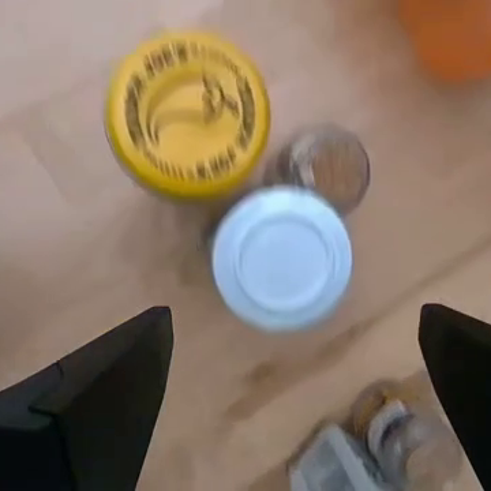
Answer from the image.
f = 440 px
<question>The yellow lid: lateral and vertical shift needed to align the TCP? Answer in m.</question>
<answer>To face the yellow lid head-on, the hand should translate 0.027 meters to the left and 0.052 meters up.</answer>
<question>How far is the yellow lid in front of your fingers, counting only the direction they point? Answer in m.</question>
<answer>Projected onto the approach axis, the distance from the fingertips to the yellow lid comes to 0.037 meters.</answer>
